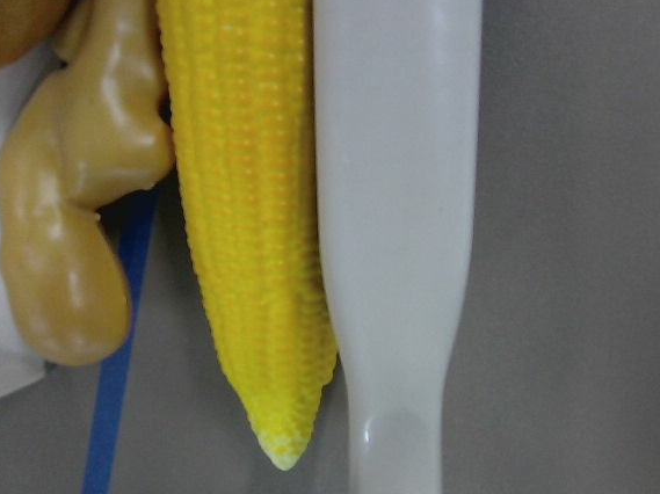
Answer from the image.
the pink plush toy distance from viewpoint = Not visible.
corn in frame = Yes.
